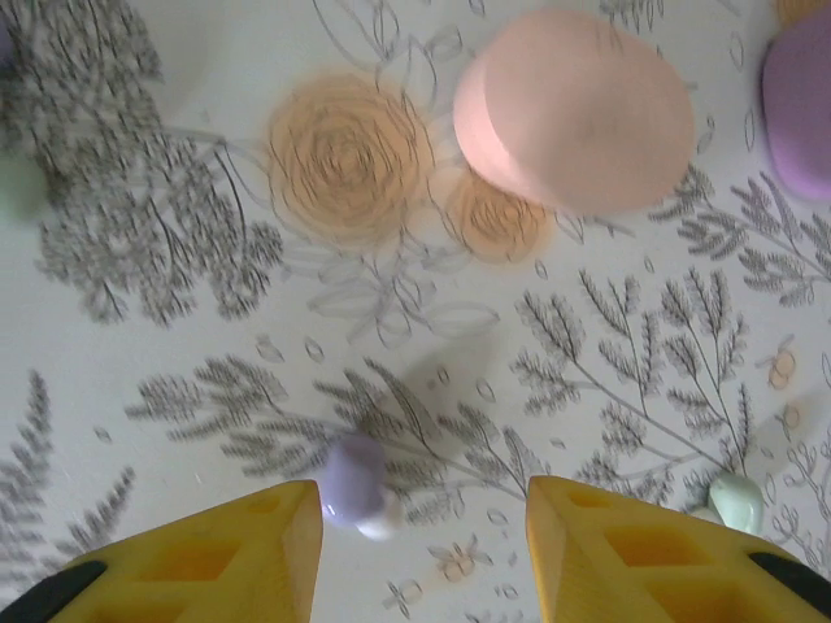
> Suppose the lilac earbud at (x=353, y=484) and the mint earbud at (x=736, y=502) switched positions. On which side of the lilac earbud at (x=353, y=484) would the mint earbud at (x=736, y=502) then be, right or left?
left
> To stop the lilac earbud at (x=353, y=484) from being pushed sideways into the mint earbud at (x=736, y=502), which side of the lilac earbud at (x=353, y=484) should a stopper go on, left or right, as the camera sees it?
right
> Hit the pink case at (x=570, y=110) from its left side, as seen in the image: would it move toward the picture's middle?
no
